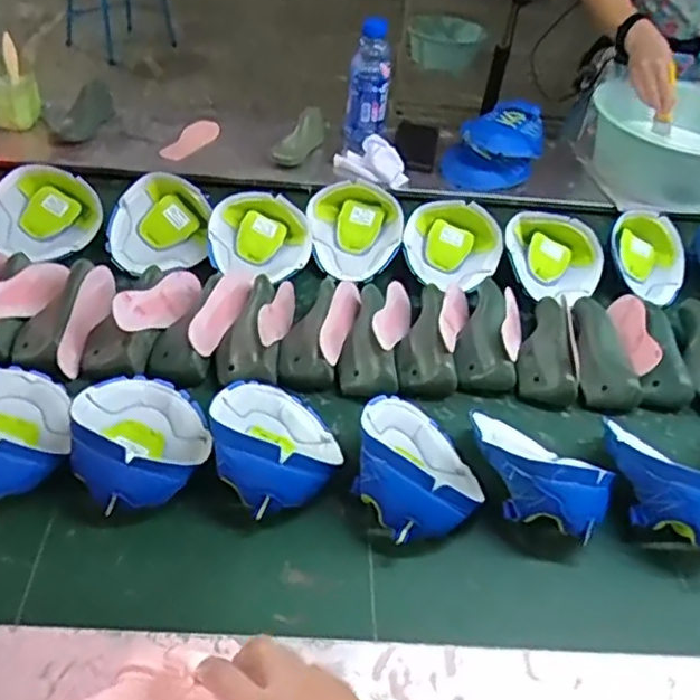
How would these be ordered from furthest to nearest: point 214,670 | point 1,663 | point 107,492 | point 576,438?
point 576,438 → point 107,492 → point 1,663 → point 214,670

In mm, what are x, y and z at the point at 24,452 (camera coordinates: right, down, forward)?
(-306, 96, 652)

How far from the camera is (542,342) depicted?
888mm

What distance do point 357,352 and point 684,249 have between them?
2.065 feet

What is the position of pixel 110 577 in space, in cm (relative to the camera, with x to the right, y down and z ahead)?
(-21.4, 20.3, 62.2)

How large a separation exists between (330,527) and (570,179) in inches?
35.72

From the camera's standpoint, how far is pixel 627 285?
1.06 m

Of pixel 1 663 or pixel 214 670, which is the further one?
pixel 1 663

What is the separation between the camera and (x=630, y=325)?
0.92 meters

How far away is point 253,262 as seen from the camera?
100.4cm

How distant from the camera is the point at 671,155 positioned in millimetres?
1218

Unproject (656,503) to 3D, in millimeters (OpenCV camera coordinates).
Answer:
(300, 150, 688)

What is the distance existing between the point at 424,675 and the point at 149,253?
680mm

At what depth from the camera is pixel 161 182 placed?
3.284 feet

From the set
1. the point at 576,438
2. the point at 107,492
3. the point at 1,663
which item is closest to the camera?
the point at 1,663

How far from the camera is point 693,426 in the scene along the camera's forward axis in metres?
0.87

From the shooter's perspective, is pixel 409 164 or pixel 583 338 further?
pixel 409 164

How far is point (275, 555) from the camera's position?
25.78 inches

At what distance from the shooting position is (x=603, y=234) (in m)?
1.15

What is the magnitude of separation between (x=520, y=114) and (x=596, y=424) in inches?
24.57

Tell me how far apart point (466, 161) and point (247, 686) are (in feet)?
3.25

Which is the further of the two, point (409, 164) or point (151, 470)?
point (409, 164)

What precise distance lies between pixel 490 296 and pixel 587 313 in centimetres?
14.5
